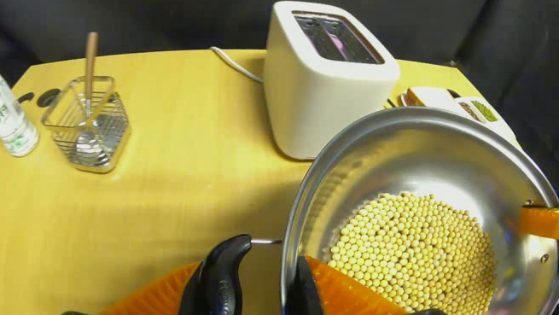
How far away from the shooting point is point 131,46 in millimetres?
549

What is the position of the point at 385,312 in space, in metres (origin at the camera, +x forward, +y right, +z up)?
(0.085, 0.043, -0.068)

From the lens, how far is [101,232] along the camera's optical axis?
0.870 feet

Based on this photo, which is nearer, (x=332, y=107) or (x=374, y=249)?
(x=374, y=249)

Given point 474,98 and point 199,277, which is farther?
point 474,98

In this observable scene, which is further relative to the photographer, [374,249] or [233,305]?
[374,249]

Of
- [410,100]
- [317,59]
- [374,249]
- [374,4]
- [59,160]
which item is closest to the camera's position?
[374,249]

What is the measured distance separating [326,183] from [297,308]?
10.0cm

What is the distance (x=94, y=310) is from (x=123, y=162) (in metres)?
0.228

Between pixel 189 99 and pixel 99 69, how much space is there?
246 mm

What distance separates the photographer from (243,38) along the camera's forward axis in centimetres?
61.5

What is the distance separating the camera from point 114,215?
0.284m

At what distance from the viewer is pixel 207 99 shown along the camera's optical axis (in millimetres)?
434

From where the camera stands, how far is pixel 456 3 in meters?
0.569

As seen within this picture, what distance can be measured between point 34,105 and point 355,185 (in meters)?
0.570

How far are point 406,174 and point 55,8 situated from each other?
75.3 centimetres

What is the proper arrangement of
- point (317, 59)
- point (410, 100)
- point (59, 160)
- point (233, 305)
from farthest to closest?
point (410, 100)
point (59, 160)
point (317, 59)
point (233, 305)

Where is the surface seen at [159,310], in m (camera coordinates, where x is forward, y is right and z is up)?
(0.083, -0.044, -0.069)

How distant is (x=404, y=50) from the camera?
2.366ft

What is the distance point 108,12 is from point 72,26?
10.5 cm

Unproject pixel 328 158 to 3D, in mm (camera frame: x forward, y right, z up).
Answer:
(173, 32, -1)

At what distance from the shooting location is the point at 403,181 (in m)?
0.243

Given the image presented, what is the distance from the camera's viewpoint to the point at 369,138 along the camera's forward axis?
200 millimetres
